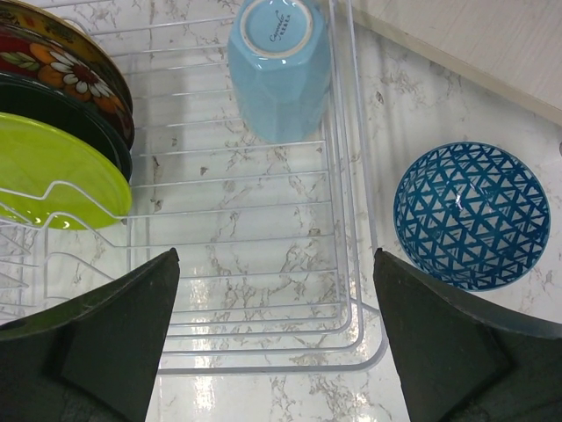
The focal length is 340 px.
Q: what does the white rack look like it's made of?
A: coated metal wire
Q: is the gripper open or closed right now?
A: open
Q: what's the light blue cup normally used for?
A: holding drinks
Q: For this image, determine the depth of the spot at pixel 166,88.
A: 37 cm
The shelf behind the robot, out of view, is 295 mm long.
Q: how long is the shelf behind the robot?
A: 295 mm
